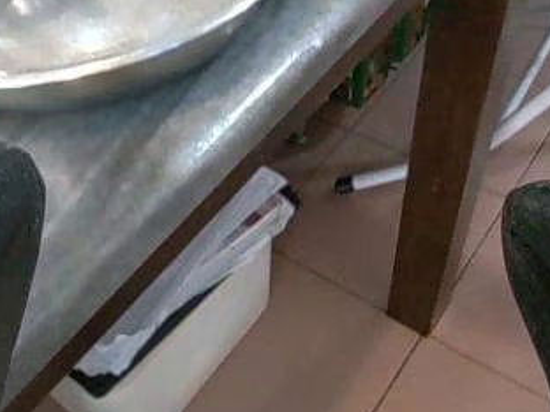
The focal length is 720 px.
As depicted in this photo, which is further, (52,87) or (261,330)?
(261,330)

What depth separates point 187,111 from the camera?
22.3cm

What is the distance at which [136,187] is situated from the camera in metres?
0.20

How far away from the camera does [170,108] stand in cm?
22.3

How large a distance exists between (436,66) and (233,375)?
0.51 m

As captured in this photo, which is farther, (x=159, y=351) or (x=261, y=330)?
(x=261, y=330)

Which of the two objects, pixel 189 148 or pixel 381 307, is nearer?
pixel 189 148

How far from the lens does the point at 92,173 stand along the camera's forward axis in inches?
8.12

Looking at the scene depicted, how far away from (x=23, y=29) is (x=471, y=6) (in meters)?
0.40

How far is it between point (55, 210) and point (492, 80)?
0.50 metres

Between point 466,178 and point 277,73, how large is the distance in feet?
1.69

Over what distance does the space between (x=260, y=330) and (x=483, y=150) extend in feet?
1.36

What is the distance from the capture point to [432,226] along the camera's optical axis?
2.603 feet

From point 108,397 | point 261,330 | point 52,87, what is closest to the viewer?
point 52,87

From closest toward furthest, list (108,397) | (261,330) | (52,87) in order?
(52,87) < (108,397) < (261,330)

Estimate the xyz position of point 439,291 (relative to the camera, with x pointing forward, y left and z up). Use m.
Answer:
(0.880, -0.196, -0.100)

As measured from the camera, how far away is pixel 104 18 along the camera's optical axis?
25.3 centimetres

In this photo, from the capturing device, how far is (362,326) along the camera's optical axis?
0.98 m

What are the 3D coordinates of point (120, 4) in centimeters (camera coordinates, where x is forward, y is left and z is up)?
(25.8, 5.8, 7.5)

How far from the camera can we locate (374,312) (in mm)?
995

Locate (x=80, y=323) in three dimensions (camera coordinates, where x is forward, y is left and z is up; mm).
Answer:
(188, 52, -31)

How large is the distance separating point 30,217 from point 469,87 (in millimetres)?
570

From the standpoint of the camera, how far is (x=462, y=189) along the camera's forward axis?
726 mm
